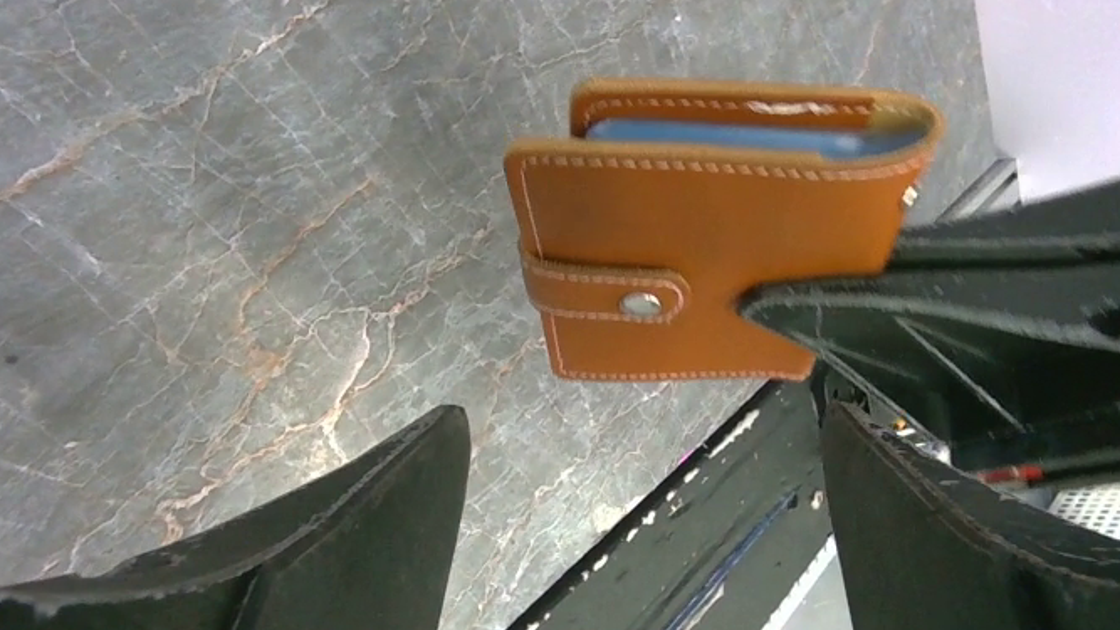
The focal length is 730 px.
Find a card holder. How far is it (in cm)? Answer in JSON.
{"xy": [679, 212], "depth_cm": 14.9}
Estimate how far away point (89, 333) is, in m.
0.184
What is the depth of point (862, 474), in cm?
12.0
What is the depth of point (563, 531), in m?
0.301
